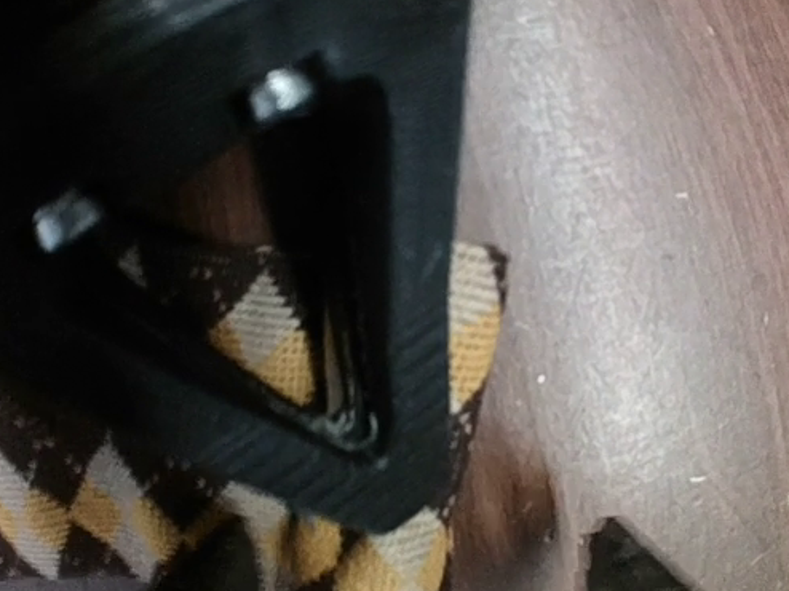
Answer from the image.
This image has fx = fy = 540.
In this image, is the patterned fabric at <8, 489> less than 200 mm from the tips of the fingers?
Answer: Yep.
